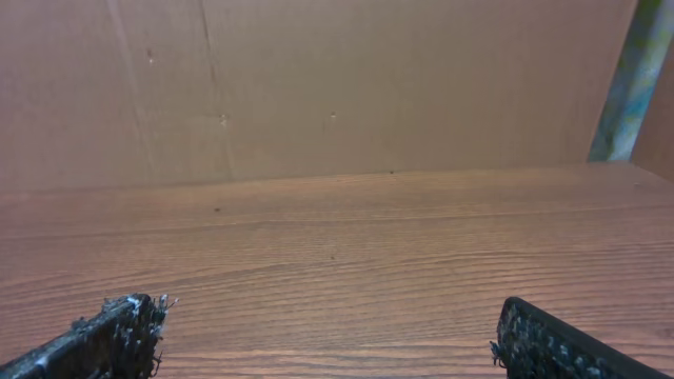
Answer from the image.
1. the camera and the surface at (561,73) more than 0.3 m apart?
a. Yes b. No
a
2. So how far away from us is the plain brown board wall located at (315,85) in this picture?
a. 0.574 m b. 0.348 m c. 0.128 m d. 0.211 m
a
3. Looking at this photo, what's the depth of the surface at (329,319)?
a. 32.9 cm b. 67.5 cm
a
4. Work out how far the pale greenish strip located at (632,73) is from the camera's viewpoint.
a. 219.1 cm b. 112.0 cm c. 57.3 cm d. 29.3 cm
c
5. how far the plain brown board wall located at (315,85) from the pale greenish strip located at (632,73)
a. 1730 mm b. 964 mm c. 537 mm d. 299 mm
c
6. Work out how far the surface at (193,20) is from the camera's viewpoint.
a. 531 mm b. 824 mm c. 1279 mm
a
